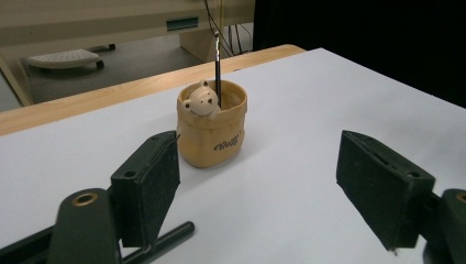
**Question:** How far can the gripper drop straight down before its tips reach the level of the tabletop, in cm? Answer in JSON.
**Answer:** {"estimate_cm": 13.9}

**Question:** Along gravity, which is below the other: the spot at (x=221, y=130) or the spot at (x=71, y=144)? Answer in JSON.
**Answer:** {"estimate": "spot at (x=71, y=144)"}

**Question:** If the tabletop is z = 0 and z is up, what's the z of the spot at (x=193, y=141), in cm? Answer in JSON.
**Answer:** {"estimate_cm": 4.1}

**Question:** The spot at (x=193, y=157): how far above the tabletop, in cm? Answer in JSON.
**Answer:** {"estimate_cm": 2.0}

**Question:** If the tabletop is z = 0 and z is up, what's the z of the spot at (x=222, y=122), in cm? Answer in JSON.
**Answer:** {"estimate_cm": 6.4}

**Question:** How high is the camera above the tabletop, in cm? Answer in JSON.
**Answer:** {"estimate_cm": 21.7}

